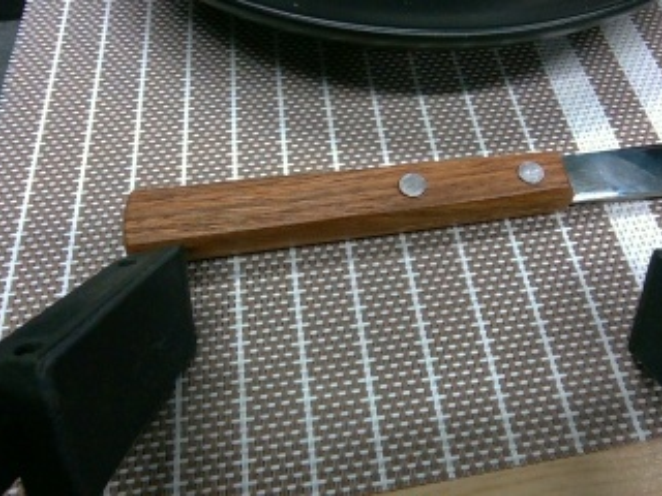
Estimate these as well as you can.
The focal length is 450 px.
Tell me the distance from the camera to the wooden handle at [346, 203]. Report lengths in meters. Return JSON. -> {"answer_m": 0.098}
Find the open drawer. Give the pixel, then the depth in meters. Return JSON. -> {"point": null, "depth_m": null}
